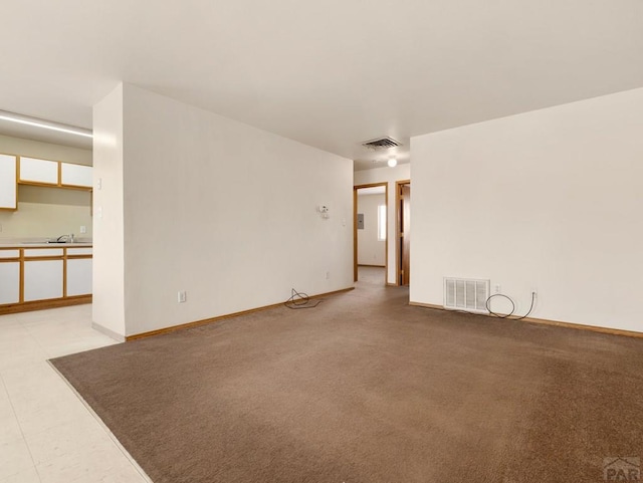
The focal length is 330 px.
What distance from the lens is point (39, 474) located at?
4.85 feet

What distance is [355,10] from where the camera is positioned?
219cm

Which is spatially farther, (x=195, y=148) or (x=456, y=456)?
(x=195, y=148)

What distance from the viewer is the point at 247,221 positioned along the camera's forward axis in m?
4.42

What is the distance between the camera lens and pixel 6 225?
488cm

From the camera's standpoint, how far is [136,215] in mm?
3312

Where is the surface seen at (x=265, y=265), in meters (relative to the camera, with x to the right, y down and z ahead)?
(-0.80, 0.35, 4.68)

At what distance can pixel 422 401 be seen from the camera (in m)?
2.06

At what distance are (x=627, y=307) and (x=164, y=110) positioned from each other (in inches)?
211

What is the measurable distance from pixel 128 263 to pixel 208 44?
2177 mm

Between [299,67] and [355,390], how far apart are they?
2.70 m

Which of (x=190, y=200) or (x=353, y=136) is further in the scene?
(x=353, y=136)

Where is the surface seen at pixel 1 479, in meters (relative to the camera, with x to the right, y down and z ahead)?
(-1.41, 1.05, 1.44)

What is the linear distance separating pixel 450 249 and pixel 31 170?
20.7 ft

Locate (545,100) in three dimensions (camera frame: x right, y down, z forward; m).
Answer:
(2.50, -1.57, 3.64)

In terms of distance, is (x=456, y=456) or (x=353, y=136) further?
(x=353, y=136)

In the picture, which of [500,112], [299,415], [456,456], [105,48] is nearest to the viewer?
[456,456]

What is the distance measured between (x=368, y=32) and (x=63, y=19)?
216cm

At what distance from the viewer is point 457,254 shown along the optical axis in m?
4.54

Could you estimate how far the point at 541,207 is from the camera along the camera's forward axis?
12.8 feet

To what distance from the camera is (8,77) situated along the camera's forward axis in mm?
3078

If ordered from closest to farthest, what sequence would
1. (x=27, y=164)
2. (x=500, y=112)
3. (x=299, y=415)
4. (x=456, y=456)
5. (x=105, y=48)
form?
(x=456, y=456), (x=299, y=415), (x=105, y=48), (x=500, y=112), (x=27, y=164)

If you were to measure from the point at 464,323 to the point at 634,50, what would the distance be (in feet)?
9.73
